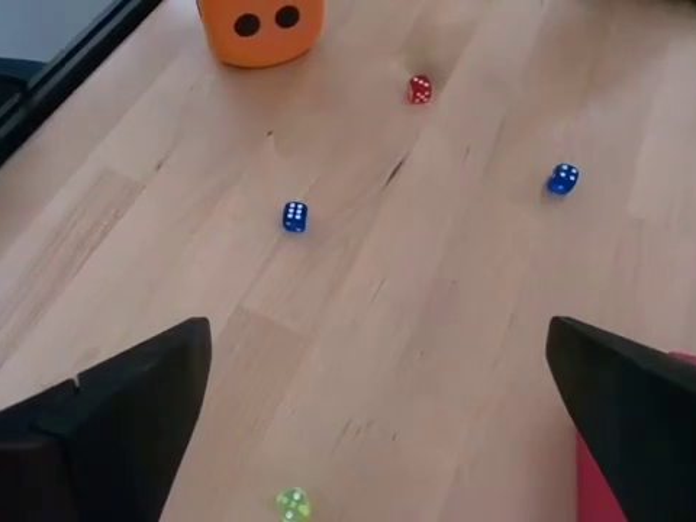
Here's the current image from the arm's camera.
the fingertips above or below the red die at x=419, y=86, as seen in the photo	Below
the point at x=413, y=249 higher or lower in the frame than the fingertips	Higher
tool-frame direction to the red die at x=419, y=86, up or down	Up
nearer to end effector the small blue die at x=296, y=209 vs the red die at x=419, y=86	The small blue die
